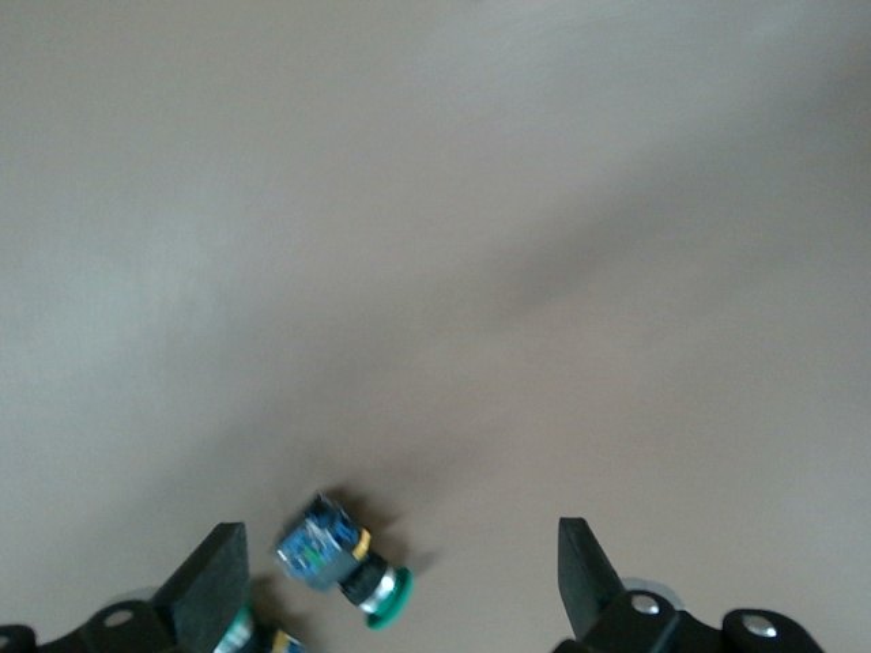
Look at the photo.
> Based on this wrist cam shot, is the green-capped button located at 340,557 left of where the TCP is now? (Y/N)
Y
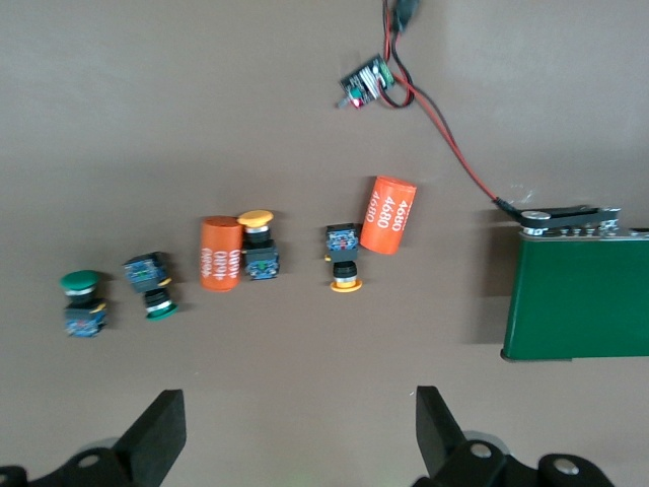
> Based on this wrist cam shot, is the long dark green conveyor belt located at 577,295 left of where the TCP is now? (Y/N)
N
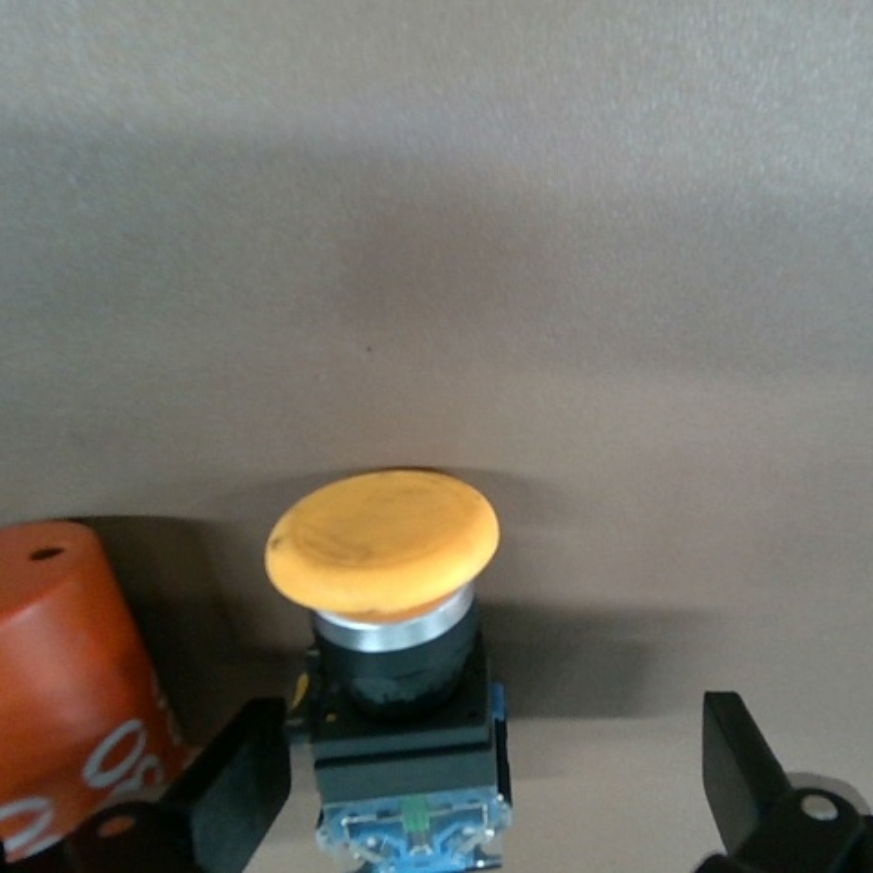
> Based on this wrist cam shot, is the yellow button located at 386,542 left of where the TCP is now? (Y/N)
Y
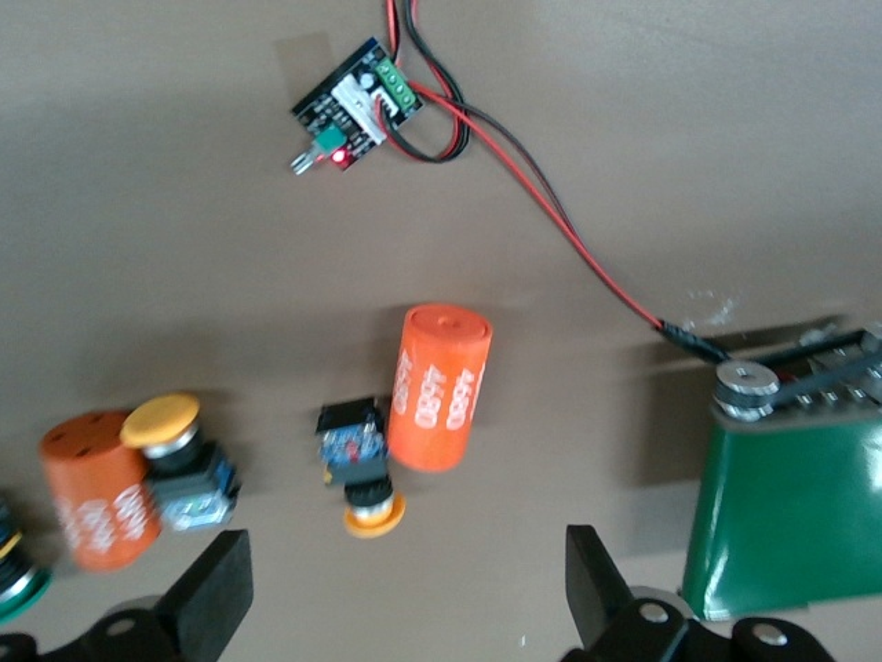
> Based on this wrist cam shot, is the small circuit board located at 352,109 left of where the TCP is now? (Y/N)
Y
